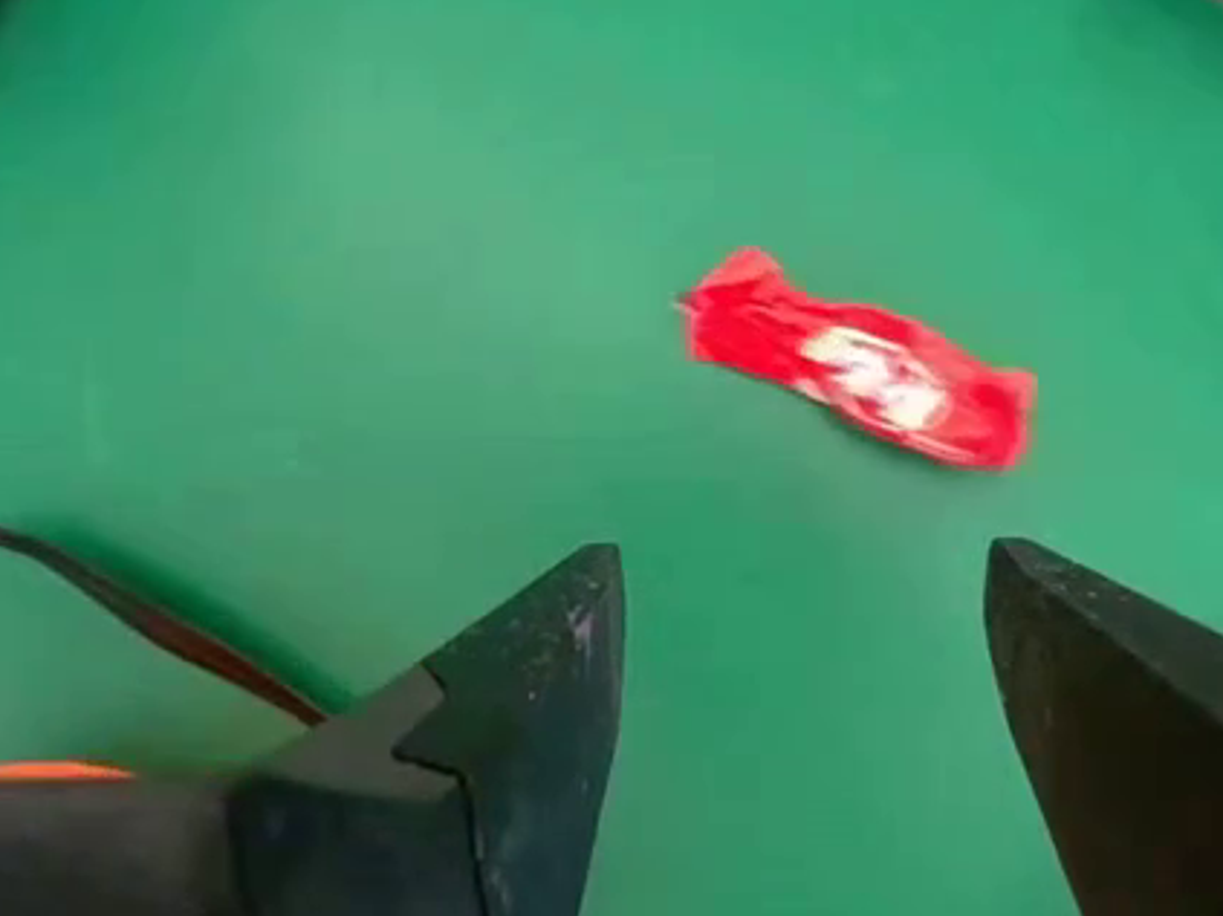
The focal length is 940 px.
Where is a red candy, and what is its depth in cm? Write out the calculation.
Position in the image: (845, 353)
Edges: (693, 289), (1025, 432)
Apparent size = sqrt((1025 - 693)**2 + (432 - 289)**2) = 361 px
Real size ~ 8.7 cm
Distance = focal length * real size / apparent size = 940 * 8.7 / 361 = 22.7 cm
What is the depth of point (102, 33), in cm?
23.8
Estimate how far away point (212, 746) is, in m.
0.230
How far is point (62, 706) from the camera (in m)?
0.230
